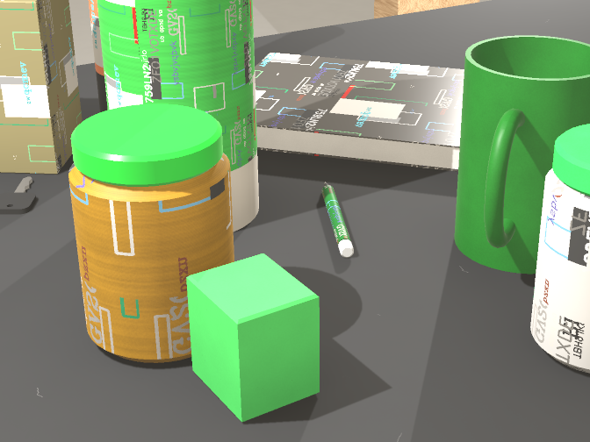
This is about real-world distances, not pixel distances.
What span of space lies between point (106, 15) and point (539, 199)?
25.8 cm

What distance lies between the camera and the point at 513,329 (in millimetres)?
542

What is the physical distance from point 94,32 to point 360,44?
292 millimetres

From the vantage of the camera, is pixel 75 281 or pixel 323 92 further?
pixel 323 92

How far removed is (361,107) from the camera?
78.1cm

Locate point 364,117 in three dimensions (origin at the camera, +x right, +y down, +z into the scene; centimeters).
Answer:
(5.0, -7.5, 76.3)

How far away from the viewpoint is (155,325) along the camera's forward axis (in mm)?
504

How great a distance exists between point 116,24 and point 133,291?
169mm

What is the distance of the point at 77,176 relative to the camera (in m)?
0.494

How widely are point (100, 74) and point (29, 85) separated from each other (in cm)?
9.7

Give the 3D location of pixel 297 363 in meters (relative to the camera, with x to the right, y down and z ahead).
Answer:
(0.001, 0.064, 0.480)

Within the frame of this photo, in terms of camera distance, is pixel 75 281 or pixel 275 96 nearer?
pixel 75 281

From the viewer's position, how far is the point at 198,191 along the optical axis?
1.588 ft

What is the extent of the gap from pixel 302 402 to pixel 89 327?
0.116 m

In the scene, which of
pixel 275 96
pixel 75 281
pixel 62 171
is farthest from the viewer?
pixel 275 96

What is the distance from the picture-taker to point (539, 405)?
48.4 centimetres

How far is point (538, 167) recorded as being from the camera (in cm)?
56.4

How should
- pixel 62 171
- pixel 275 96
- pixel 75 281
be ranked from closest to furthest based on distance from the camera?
pixel 75 281 < pixel 62 171 < pixel 275 96

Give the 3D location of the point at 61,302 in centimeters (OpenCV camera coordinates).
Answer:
(-12.5, 4.4, 57.3)

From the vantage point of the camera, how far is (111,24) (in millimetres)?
591

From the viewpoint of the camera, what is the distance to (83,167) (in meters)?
0.484

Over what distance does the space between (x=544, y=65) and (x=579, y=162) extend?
16.4 cm
